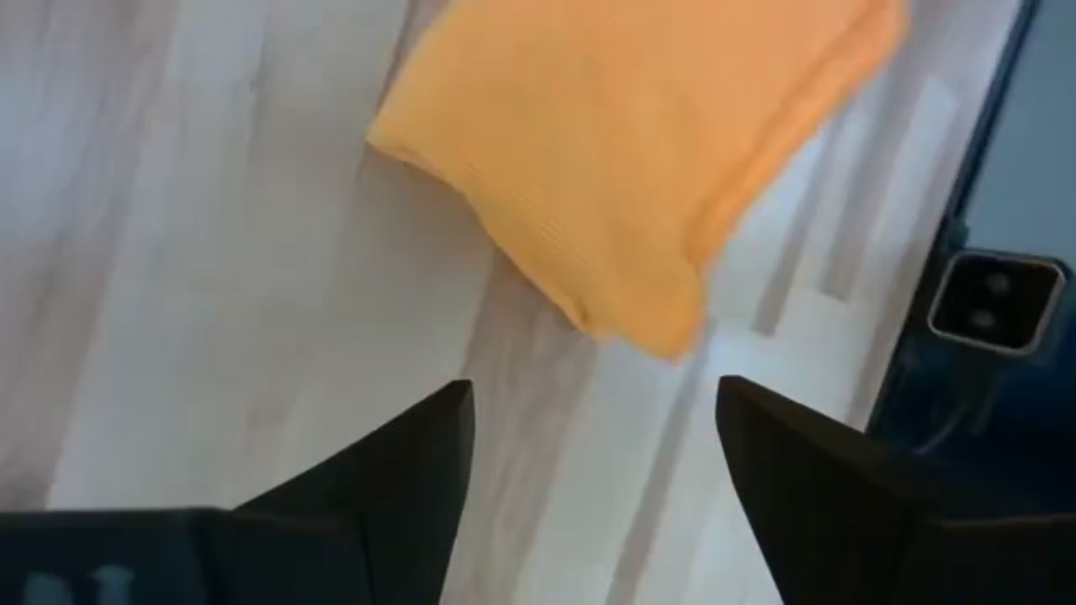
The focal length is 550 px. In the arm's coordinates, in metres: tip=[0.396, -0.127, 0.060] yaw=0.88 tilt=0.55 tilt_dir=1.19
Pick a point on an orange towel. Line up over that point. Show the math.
Orange towel: pixel (611, 118)
Spot straight below the gripper: (474, 339)
Offset right in the picture ≈ 0.039 m
Offset up in the picture ≈ 0.064 m
Picture right, in the arm's axes = (cos(yaw), sin(yaw)) = (cos(0.88), sin(0.88)) = (0.637, 0.771)
Picture up, in the arm's axes = (-sin(yaw), cos(yaw)) = (-0.771, 0.637)
Move = offset right * picture right + offset up * picture up = 0.039 * (0.637, 0.771) + 0.064 * (-0.771, 0.637) = (-0.025, 0.071) m
New position = tip + move = (0.396, -0.127) + (-0.025, 0.071) = (0.371, -0.056) m
Length of the move = sqrt((-0.025)^2 + 0.071^2) = 0.075 m
Lined up already (within 0.02 m)? 0.075 >= 0.02, so no
